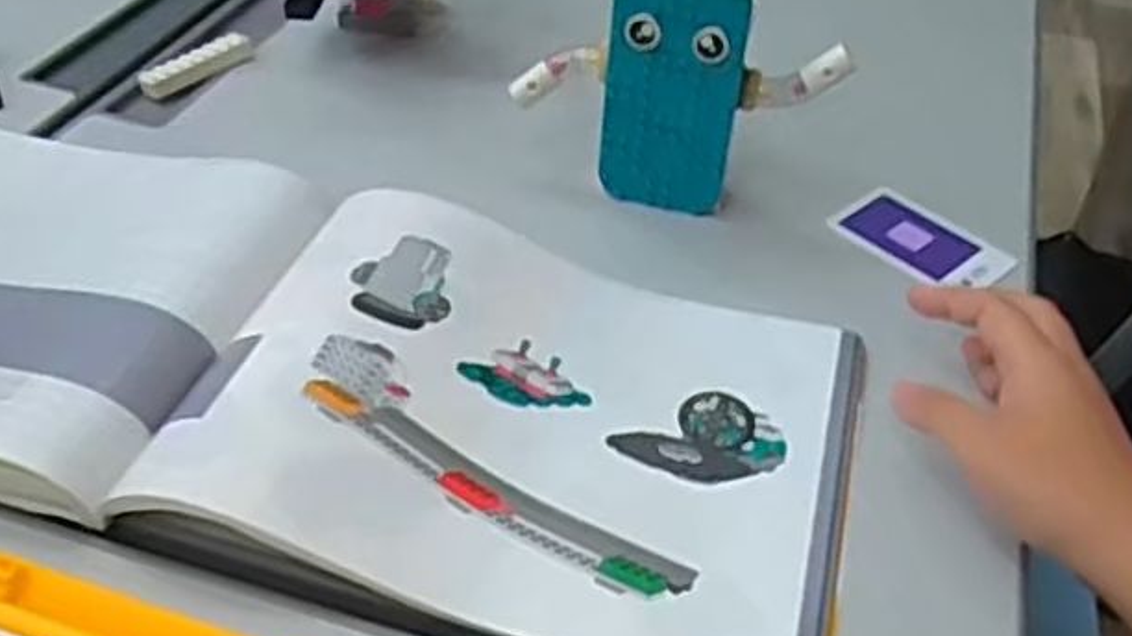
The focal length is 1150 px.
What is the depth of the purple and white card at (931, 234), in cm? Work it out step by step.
Edges: (852, 204), (995, 283)
Real size: about 8.2 cm
Size in the image = sqrt((995 - 852)^2 + (283 - 204)^2) = 163 px
Depth = focal length * real size / size in the image = 1150 * 8.2 / 163 = 57.9 cm
